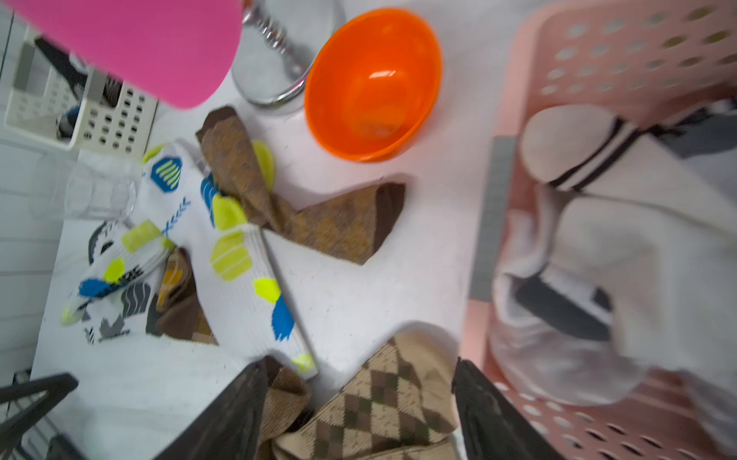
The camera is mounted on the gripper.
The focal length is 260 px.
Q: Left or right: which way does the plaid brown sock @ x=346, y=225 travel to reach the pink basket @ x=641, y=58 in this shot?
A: Right
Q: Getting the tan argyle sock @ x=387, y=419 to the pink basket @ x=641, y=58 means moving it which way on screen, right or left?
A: Right
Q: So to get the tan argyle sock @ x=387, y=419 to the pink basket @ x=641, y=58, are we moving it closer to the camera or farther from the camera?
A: Closer
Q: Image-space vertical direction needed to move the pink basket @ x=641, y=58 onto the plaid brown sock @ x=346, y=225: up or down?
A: Down
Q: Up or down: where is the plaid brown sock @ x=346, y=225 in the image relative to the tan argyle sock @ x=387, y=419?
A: Up
